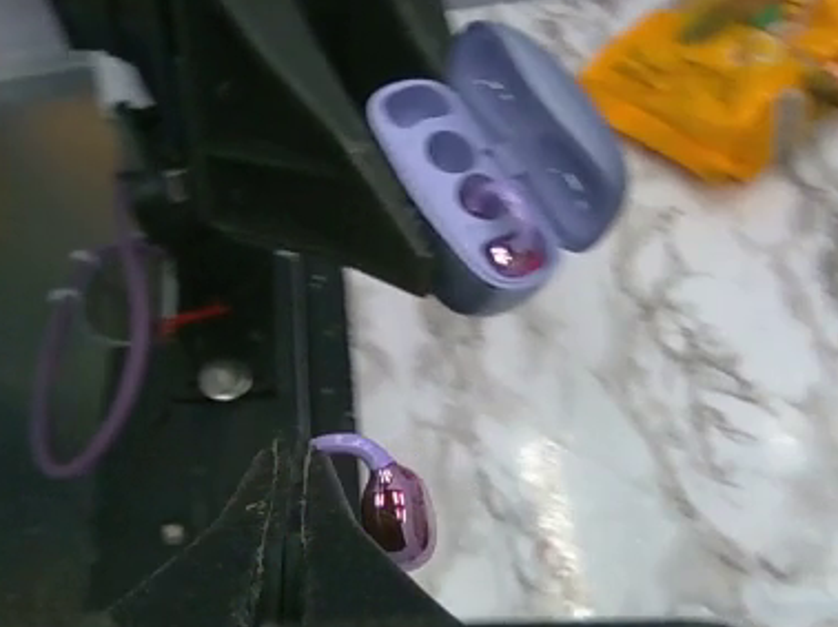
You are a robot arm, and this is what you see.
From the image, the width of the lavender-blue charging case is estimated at 45 mm.
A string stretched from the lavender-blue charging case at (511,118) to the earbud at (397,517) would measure 114 mm.
